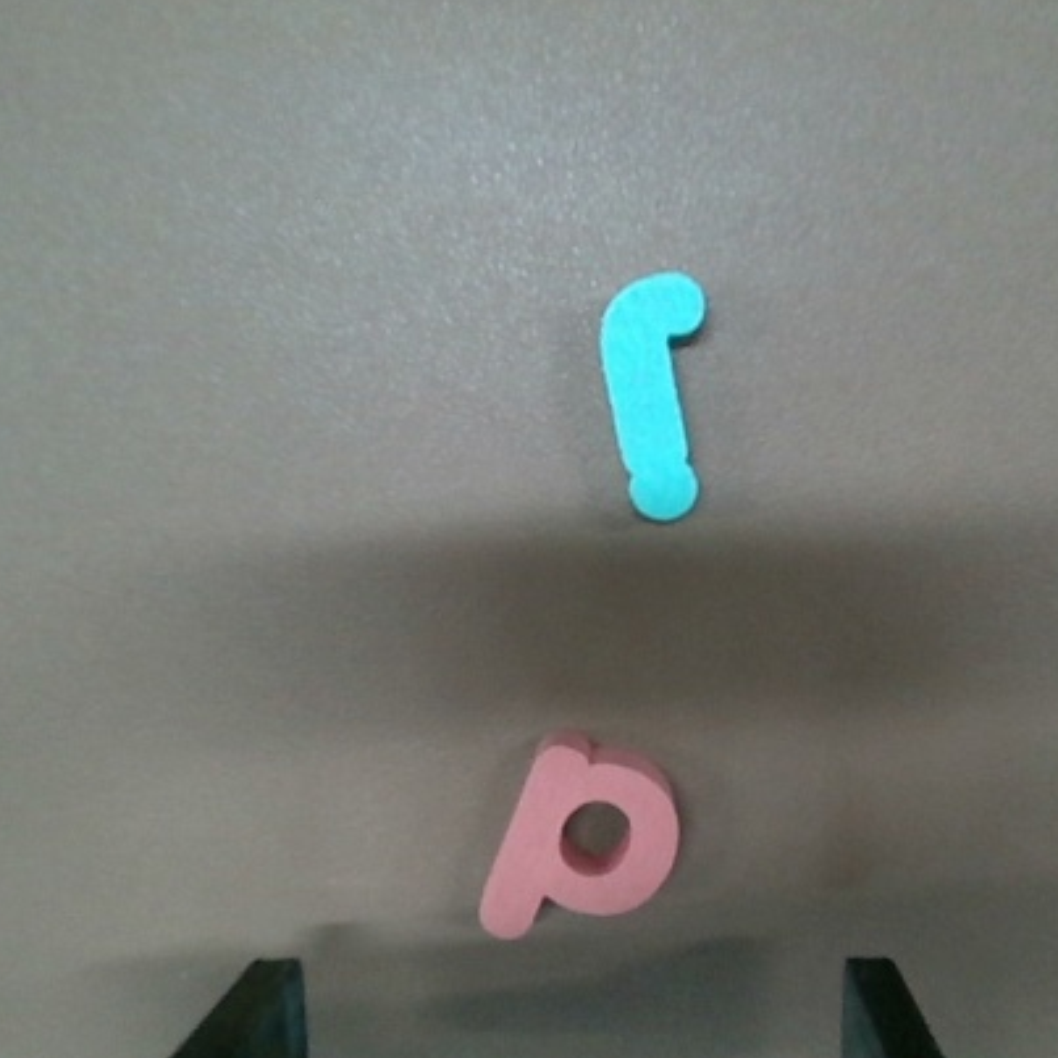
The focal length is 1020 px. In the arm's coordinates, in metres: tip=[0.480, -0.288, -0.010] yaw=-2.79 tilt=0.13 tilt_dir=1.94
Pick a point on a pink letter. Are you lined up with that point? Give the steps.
Pink letter: at (539, 867)
Where the gripper would land: (575, 983)
Offset right in the picture ≈ -0.005 m
Offset up in the picture ≈ 0.024 m
Picture right, in the arm's axes = (cos(yaw), sin(yaw)) = (cos(-2.79), sin(-2.79)) = (-0.939, -0.344)
Picture up, in the arm's axes = (-sin(yaw), cos(yaw)) = (0.344, -0.939)
Move = offset right × picture right + offset up × picture up = -0.005 × (-0.939, -0.344) + 0.024 × (0.344, -0.939) = (0.013, -0.021) m
Target = tip + move = (0.480, -0.288) + (0.013, -0.021) = (0.493, -0.309) m
Distance to move = √(0.013² + (-0.021)²) = 0.025 m
Lined up (within 0.02 m)? 0.025 ≥ 0.02, so no
